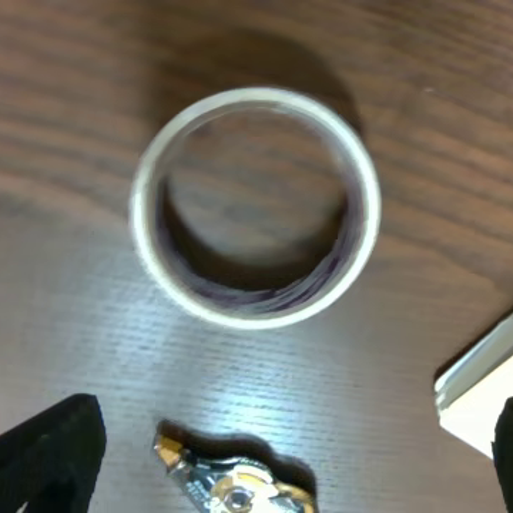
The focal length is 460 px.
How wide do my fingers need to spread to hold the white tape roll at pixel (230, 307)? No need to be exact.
Approximately 4 inches
